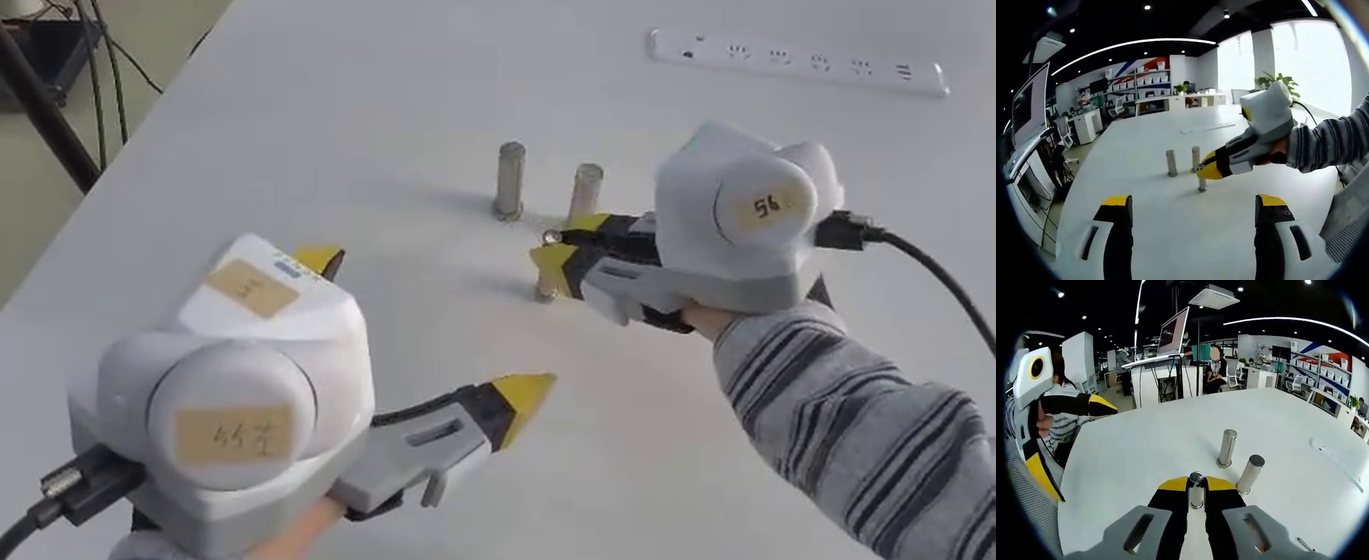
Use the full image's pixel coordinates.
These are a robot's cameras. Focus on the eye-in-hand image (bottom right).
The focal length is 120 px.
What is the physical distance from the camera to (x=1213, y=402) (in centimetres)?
45.0

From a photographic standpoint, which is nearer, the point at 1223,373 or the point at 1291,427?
the point at 1291,427

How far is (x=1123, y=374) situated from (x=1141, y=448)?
11.604 feet

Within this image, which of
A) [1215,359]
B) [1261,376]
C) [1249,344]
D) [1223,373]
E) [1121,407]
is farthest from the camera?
[1249,344]

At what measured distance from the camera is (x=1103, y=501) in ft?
0.396

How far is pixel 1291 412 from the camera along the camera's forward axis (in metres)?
0.386

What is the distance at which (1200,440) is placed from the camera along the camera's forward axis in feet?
0.837

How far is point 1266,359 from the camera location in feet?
10.819

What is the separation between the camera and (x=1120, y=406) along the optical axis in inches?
94.98

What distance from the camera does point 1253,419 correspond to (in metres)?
0.333

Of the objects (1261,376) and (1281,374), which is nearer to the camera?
(1261,376)

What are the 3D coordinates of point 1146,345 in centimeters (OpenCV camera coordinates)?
(-162.6, -287.6, 375.4)

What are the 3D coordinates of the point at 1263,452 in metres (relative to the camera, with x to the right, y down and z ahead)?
(0.149, 0.059, 0.215)

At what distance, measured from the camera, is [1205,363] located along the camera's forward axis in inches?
62.17

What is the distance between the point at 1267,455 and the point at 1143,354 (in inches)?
178.99

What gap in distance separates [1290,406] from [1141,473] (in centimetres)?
64.2

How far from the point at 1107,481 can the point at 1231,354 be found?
6111mm
